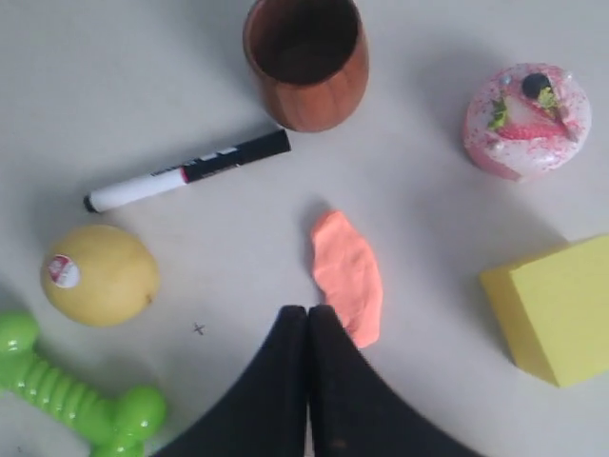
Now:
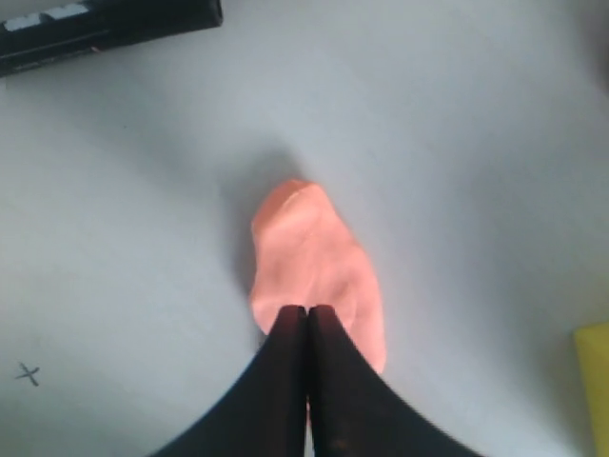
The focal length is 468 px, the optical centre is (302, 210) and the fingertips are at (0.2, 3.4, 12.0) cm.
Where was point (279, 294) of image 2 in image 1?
[327, 265]
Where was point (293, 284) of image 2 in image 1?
[333, 259]
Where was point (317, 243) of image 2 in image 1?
[342, 237]
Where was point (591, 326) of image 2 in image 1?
[488, 270]
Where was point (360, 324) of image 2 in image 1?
[367, 274]
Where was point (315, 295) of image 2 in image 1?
[344, 262]
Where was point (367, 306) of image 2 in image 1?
[370, 264]
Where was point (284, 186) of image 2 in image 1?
[324, 214]
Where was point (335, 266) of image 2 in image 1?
[352, 247]
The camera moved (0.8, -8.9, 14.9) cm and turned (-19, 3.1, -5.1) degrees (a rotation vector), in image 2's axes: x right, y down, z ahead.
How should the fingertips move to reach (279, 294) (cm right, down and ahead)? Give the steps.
In image 1: (327, 265)
Lens distortion: small
With the camera's turn undone = (327, 265) rotated by (19, -3.1, 5.1) degrees = (304, 109)
Shift in y = 109 - 294 = -185 px
Pixels from centre = 109 - 210 = -101 px
Depth = (focal length · move down - pixels from centre · move ahead) / shift = (468 · (-8.9) - (-101) · 14.9) / (-185) = (-4165.2 - (-1504.9)) / (-185) = -2660.3 / (-185) = 14.4 cm
Right of the camera = (x - centre x) · depth / focal length = (279 - 302) · 14.4 / 468 = -0.7 cm
Down from the camera = (y - centre y) · depth / focal length = (294 - 210) · 14.4 / 468 = 2.6 cm
Offset = (right, down, depth) - fingertips = (-0.7, 2.6, 14.4) - (0.2, 3.4, 12.0) = (-0.9, -0.8, 2.4) cm
Is that point where the fingertips would close? no
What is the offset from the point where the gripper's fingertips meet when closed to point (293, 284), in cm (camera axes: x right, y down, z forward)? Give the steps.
In image 1: (333, 259)
Lens distortion: small
With the camera's turn undone = (333, 259) rotated by (19, -3.1, 5.1) degrees = (310, 103)
Shift in y = 103 - 284 = -181 px
Pixels from centre = 103 - 210 = -107 px
Depth = (focal length · move down - pixels from centre · move ahead) / shift = (468 · (-8.9) - (-107) · 14.9) / (-181) = (-4165.2 - (-1594.3)) / (-181) = -2570.9 / (-181) = 14.2 cm
Right of the camera = (x - centre x) · depth / focal length = (293 - 302) · 14.2 / 468 = -0.3 cm
Down from the camera = (y - centre y) · depth / focal length = (284 - 210) · 14.2 / 468 = 2.2 cm
Offset = (right, down, depth) - fingertips = (-0.3, 2.2, 14.2) - (0.2, 3.4, 12.0) = (-0.5, -1.2, 2.2) cm
Is that point where the fingertips would close? no
